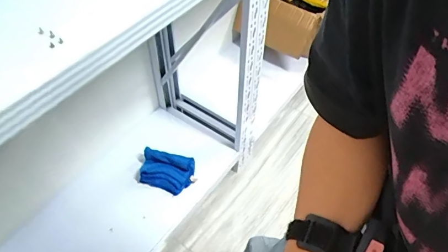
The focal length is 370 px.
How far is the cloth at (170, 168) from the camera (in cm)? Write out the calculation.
Opposite edges: (139, 168), (192, 181)
Real size ≈ 18.6 cm
Apparent size = √((192 − 139)² + (181 − 168)²) = 55 px
Distance = focal length × real size / apparent size = 370 × 18.6 / 55 = 125.1 cm
